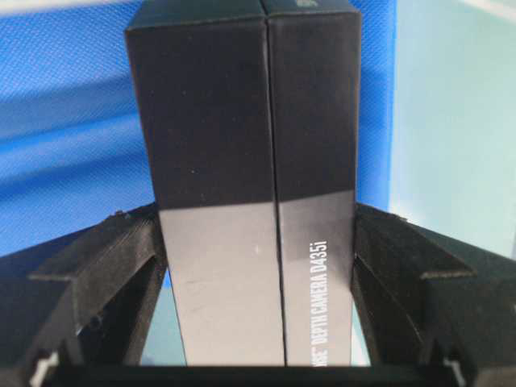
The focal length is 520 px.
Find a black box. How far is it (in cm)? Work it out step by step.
Pixel: (199, 193)
Edges: (153, 186), (273, 179)
Size in pixels = sqrt((273 - 153)^2 + (186 - 179)^2) = 120 px
Physical size: about 3.0 cm
Depth = focal length * physical size / size in pixels = 520 * 3.0 / 120 = 13.0 cm
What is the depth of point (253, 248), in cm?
14.2
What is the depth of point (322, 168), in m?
0.132
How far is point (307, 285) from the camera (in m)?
0.150
